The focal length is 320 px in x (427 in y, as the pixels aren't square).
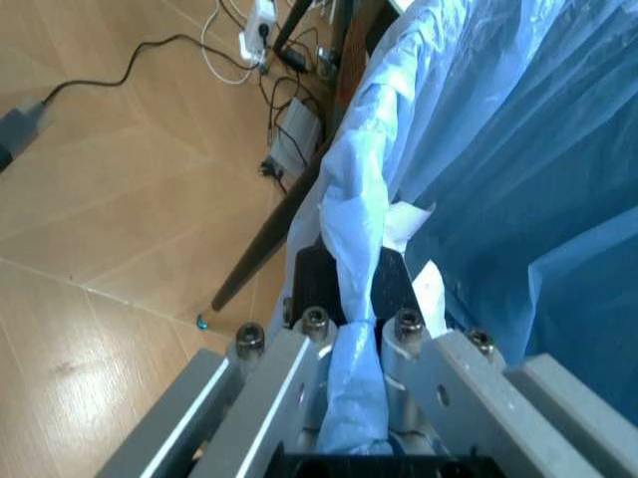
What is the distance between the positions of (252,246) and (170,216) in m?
0.399

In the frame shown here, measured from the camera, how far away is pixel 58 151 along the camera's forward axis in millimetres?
791

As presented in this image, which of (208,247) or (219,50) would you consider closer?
(208,247)

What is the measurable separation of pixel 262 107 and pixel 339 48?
1.306 feet

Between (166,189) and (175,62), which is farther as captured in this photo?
(175,62)

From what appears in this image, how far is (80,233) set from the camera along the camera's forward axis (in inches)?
30.03

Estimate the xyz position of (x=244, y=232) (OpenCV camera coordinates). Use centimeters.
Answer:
(-22.4, -2.2, 98.5)

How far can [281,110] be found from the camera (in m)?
1.214

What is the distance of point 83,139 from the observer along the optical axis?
82.9 centimetres

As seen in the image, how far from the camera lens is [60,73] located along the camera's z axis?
33.49 inches

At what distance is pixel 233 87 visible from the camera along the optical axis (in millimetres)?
1133

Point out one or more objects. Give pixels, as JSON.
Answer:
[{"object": "crinkly light-blue bag", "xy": [497, 149]}]

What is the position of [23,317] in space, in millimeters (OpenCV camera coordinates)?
(-616, 117, 666)

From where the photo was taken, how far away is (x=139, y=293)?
31.02 inches

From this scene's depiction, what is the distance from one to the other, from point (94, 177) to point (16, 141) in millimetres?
155

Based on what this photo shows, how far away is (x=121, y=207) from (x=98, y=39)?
0.415 m

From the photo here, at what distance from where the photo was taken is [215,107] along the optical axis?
1.068m

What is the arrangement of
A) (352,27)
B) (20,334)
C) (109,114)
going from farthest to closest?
(352,27) > (109,114) > (20,334)
